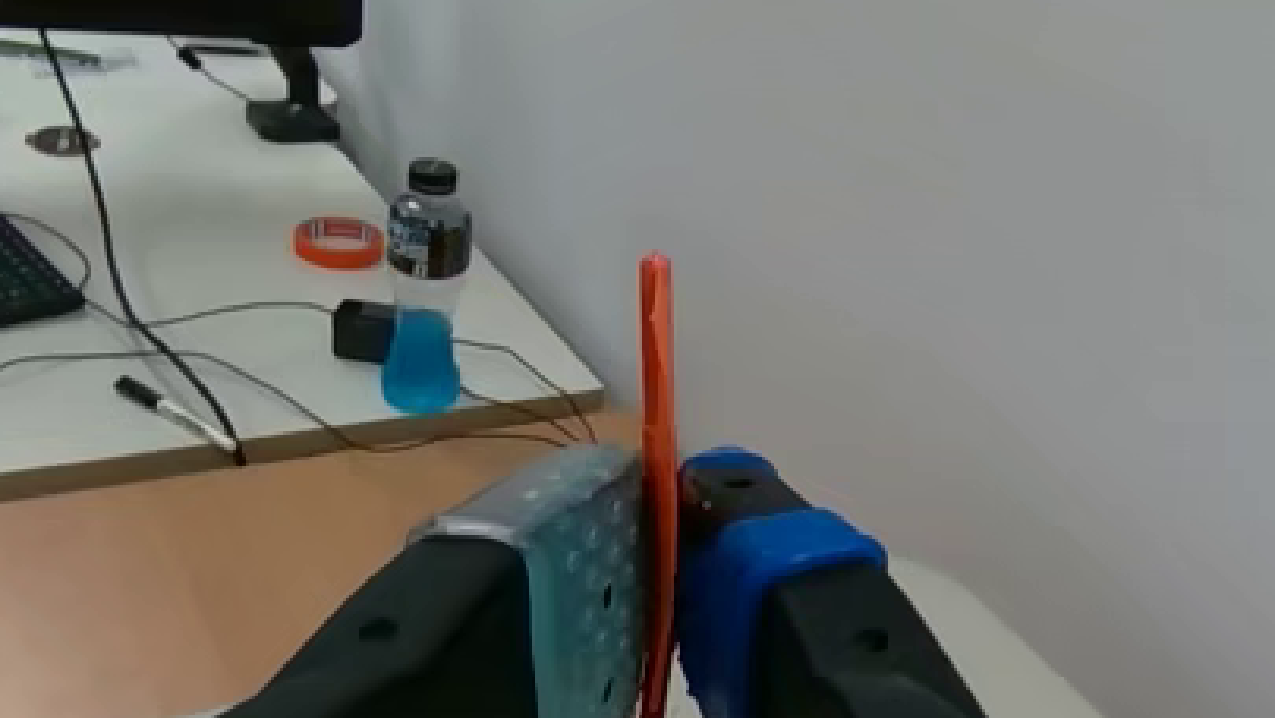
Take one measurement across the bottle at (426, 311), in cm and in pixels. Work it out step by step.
Real size ~ 21.8 cm
Opposite edges: (422, 411), (432, 163)
Size in the image = sqrt((432 - 422)**2 + (411 - 163)**2) = 248 px
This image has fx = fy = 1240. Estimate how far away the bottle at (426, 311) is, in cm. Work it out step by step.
Distance = focal length * real size / size in the image = 1240 * 21.8 / 248 = 109.0 cm
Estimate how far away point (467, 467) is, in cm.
104.7
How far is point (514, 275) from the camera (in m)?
1.33
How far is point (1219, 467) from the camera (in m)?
0.69
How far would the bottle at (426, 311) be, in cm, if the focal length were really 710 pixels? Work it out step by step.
Distance = focal length * real size / size in the image = 710 * 21.8 / 248 = 62.4 cm
